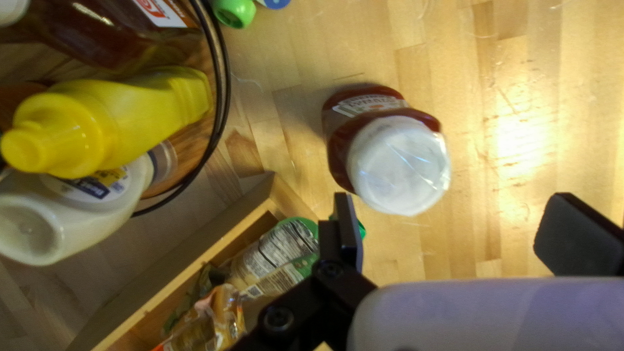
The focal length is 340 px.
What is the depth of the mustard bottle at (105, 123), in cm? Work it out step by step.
Actual size ≈ 4.4 cm
Edge pixels: (99, 80), (112, 168)
Size in the image = √((112 - 99)² + (168 - 80)²) = 89 px
Depth = focal length × actual size / size in the image = 340 × 4.4 / 89 = 16.8 cm
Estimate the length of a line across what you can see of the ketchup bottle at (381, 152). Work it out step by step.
Actual size ≈ 7.1 cm
Edge pixels: (328, 160), (444, 143)
Size in the image = √((444 - 328)² + (160 - 143)²) = 117 px
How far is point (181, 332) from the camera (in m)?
0.322
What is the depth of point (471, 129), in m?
0.321
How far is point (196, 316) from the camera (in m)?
0.321
